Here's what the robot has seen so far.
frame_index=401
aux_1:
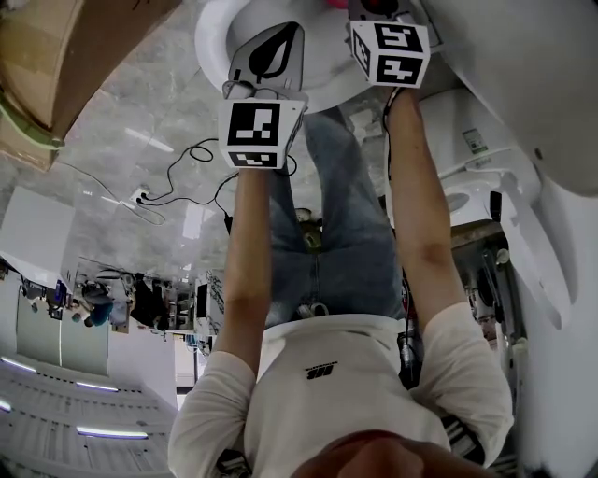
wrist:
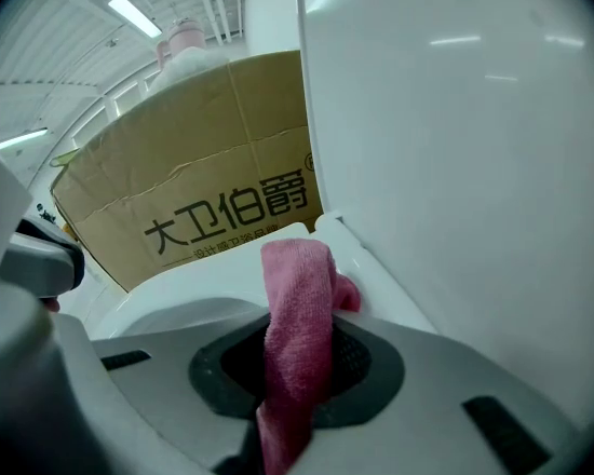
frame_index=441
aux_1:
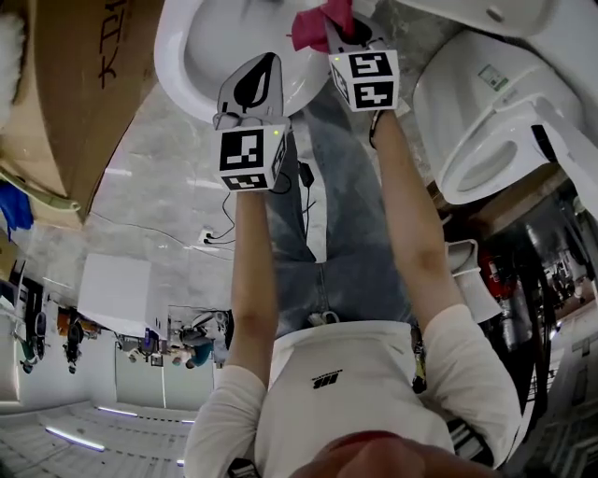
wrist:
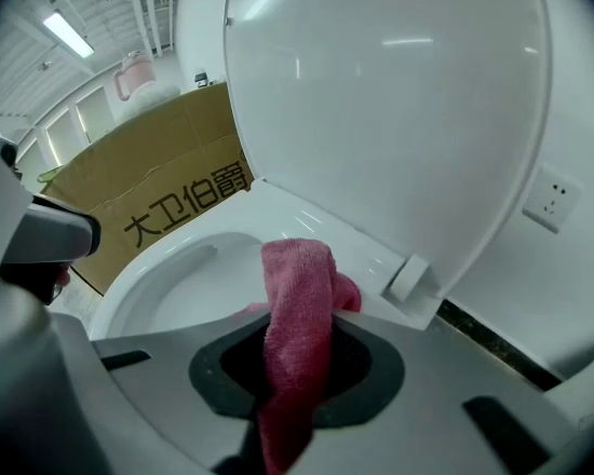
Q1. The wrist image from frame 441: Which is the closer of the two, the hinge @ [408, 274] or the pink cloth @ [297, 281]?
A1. the pink cloth

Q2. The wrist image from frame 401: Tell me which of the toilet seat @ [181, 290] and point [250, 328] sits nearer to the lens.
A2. point [250, 328]

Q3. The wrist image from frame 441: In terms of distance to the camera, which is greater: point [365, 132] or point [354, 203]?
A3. point [354, 203]

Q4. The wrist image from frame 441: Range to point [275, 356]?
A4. 2.6 inches

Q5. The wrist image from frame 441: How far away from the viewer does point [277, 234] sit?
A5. 7.9 inches

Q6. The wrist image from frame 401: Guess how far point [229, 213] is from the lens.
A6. 11.5 inches

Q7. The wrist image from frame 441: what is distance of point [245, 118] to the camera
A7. 8.9 inches

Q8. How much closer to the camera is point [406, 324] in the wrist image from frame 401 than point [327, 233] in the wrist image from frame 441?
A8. 3.1 inches

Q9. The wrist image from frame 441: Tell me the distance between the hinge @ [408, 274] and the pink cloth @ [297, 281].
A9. 3.4 inches

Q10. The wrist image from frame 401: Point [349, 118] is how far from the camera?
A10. 3.8 inches

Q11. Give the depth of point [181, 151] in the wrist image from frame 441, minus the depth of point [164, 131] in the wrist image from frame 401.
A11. 4.6 inches

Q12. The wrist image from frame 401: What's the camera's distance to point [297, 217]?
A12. 12.9 inches

